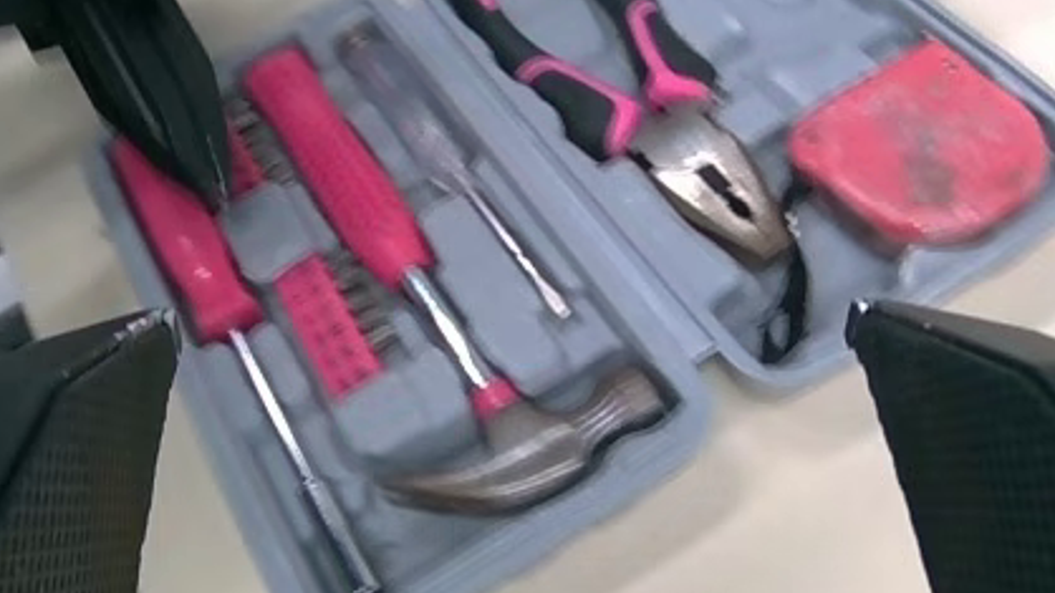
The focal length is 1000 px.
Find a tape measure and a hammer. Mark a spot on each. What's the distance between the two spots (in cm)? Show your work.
Tape measure: pixel (919, 142), depth ~ 26.5 cm
Hammer: pixel (528, 447), depth ~ 24.8 cm
Offset in the image plane ~ 13.3 cm
Depth offset = 26.5 - 24.8 = 1.7 cm
Distance = sqrt(offset in the image plane**2 + depth offset**2) = sqrt(13.3**2 + 1.7**2) = 13.4 cm
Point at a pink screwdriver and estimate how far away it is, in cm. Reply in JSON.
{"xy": [200, 268], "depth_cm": 29.4}
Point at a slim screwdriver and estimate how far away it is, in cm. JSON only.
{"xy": [450, 180], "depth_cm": 29.8}
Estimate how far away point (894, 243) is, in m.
0.258
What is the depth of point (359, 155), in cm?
30.5
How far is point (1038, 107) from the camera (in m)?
0.265
